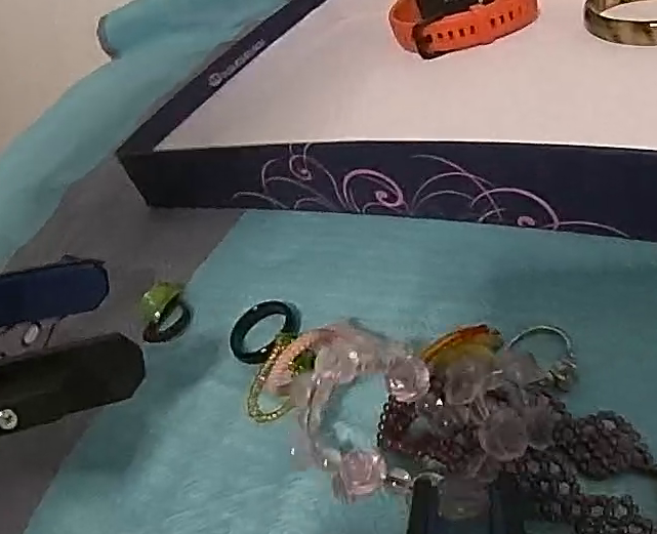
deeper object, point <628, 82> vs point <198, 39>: Point <198, 39>.
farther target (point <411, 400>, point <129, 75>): Point <129, 75>.
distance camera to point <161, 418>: 7.3 inches.
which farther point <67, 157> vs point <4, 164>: Point <4, 164>.
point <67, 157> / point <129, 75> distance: 5.3 inches.
